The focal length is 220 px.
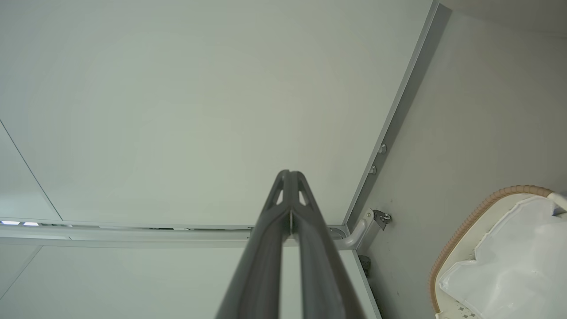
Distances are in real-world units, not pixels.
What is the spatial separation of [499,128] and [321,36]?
1.443 feet

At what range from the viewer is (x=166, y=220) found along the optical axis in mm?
848

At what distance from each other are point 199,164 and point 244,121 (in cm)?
21.7

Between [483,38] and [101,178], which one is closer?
[483,38]

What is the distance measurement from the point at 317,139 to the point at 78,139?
0.719m

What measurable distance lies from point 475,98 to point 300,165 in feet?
1.632

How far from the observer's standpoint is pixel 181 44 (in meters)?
0.519

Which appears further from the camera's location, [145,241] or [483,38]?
[145,241]

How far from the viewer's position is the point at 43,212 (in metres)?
0.721

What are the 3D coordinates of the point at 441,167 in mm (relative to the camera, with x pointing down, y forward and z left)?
(23, 562, -414)

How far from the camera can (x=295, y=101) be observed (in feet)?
2.076

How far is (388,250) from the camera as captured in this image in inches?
30.03

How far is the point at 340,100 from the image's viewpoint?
2.110ft

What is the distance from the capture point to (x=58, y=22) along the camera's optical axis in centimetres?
45.5

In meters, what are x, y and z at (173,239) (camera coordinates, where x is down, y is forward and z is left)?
(0.297, 0.789, 0.405)

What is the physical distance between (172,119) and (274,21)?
0.380 metres

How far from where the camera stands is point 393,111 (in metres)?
0.679

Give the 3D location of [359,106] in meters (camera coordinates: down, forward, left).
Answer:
(-0.158, 0.660, -0.229)

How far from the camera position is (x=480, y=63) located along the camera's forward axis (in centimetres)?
46.9

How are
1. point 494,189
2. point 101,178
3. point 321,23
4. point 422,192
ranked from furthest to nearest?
1. point 101,178
2. point 422,192
3. point 321,23
4. point 494,189

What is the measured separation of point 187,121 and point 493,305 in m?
0.788

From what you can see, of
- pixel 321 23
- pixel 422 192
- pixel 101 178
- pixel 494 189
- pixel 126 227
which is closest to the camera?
pixel 494 189

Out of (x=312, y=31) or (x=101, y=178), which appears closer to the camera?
(x=312, y=31)
